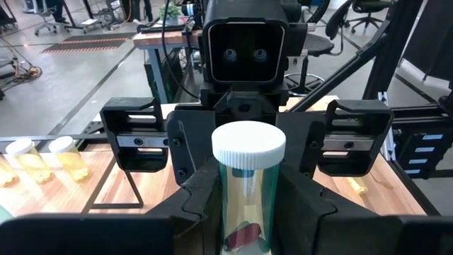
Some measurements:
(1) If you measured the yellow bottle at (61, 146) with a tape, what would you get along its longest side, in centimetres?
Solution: 6.4cm
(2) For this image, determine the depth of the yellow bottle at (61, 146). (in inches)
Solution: 11.1in
